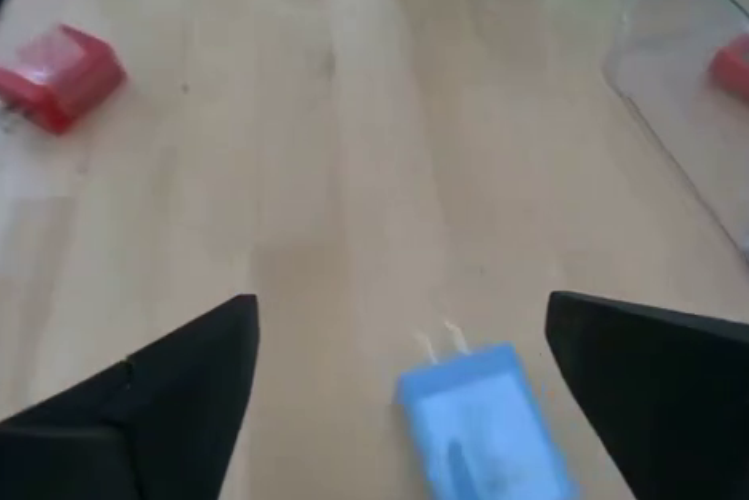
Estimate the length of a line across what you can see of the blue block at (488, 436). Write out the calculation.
Real size ≈ 4.4 cm
Endpoints: (421, 461), (541, 418)
Apparent size = √((541 - 421)² + (461 - 418)²) = 127 px
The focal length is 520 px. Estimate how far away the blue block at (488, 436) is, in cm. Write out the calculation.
Depth = focal length · real size / apparent size = 520 · 4.4 / 127 = 18.0 cm
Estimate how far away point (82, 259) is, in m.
0.253
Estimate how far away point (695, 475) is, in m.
0.068
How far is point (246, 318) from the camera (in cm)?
9.9
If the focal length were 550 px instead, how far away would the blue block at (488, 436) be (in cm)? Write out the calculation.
Depth = focal length · real size / apparent size = 550 · 4.4 / 127 = 19.1 cm
